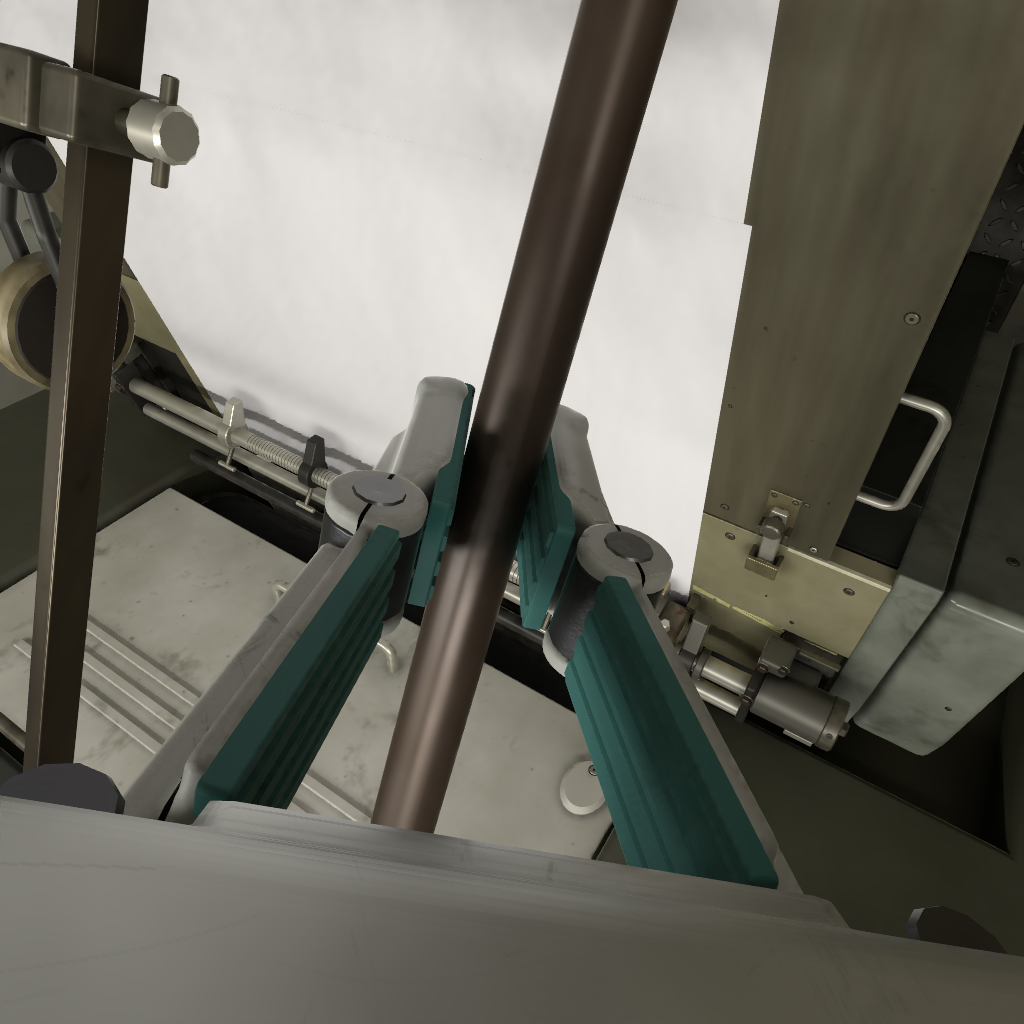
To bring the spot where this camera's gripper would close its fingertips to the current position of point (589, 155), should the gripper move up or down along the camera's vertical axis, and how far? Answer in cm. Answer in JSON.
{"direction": "up", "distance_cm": 5.3}

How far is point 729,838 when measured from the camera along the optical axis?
8.4 centimetres

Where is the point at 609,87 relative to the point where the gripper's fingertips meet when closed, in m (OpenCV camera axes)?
(0.021, -0.063, -0.043)

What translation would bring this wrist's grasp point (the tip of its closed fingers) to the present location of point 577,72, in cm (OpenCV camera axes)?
(1.6, -6.6, -4.2)

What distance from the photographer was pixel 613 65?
0.418 feet

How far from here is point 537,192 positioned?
0.138 m

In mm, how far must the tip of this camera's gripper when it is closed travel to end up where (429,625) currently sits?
38

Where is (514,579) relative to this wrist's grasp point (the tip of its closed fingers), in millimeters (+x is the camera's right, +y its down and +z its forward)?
(7, 82, 626)

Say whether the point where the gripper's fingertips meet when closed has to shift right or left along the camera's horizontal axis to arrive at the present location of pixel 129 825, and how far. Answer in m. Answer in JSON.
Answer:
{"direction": "left", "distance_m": 0.020}

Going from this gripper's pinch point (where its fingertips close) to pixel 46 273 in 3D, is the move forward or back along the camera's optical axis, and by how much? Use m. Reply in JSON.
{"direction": "forward", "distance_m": 0.076}

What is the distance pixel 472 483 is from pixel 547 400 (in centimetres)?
2.3

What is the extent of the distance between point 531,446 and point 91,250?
16.0 cm

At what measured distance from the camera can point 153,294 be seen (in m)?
0.905

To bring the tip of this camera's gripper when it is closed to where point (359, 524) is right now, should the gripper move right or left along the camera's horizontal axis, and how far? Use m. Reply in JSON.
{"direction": "left", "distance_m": 0.019}

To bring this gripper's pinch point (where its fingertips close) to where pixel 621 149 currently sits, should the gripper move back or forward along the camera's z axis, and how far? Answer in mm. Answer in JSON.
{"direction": "back", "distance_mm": 38}

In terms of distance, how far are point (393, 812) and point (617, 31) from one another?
0.169 meters

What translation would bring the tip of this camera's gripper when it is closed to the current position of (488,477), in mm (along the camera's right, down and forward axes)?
(0, 3, -19)

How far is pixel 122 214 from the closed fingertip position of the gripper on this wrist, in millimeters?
148

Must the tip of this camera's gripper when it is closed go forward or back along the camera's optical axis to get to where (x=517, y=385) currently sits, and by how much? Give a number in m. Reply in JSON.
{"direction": "back", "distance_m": 0.026}

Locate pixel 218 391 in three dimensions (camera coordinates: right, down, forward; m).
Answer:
(-0.401, -0.165, 1.027)
